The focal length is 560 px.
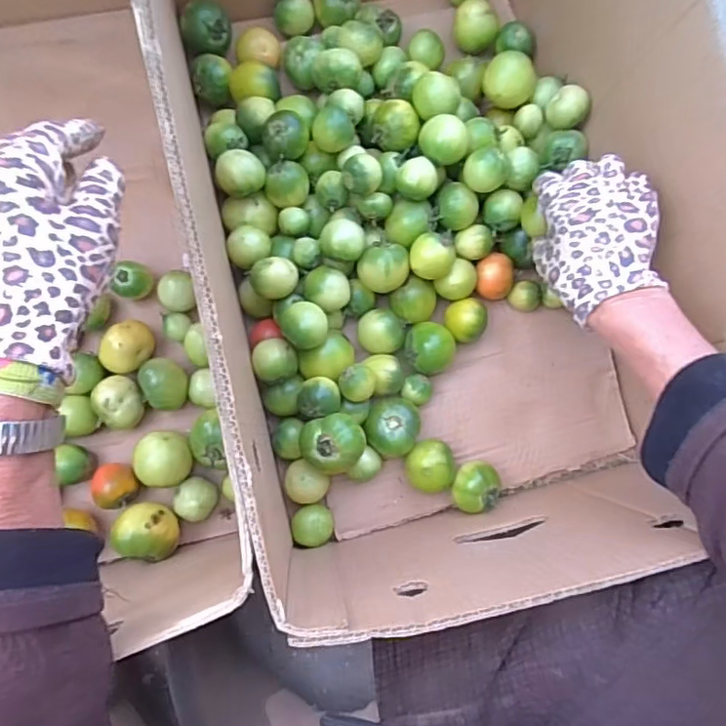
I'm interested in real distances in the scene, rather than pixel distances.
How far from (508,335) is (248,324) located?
0.242 meters

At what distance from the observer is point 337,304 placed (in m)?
0.473

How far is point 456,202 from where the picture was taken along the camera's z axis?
480 millimetres

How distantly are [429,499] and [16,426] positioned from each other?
1.141ft

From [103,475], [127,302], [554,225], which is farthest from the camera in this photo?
[127,302]

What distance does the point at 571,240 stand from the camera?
40.0 centimetres

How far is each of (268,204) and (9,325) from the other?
283 mm

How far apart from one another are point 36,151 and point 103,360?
0.234 meters

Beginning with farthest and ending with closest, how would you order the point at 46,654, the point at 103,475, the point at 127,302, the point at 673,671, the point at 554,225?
1. the point at 127,302
2. the point at 103,475
3. the point at 554,225
4. the point at 673,671
5. the point at 46,654

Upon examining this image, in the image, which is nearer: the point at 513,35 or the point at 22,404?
the point at 22,404

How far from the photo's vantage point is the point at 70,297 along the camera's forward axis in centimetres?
25.6

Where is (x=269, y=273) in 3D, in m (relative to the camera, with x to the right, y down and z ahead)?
(-0.075, -0.072, 0.449)

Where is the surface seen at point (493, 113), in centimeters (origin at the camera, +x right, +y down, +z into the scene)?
(12.3, -23.6, 52.9)

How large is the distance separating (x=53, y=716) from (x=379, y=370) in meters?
0.320

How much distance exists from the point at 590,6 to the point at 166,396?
489 millimetres

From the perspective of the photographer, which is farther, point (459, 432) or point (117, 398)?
point (459, 432)

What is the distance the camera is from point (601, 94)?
1.598 ft

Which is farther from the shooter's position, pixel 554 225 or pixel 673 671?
pixel 554 225

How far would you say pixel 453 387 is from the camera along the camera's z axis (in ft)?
1.713

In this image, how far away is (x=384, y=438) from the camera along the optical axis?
18.48 inches

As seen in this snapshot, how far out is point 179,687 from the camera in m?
0.407

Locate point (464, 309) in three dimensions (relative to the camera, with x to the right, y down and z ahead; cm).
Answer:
(9.2, -4.8, 50.1)

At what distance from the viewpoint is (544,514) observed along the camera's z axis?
1.468 feet
